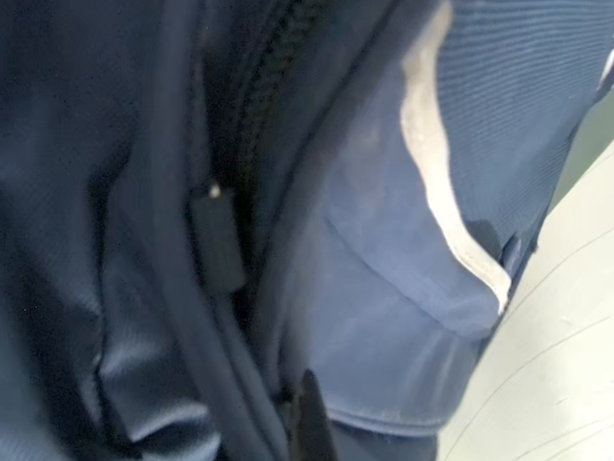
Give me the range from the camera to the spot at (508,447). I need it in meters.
0.757 m
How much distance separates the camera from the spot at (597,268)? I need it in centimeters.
73.7 cm
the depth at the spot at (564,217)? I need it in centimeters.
76.4 cm
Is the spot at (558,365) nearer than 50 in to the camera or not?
yes
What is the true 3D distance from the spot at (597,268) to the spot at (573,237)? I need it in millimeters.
49 mm
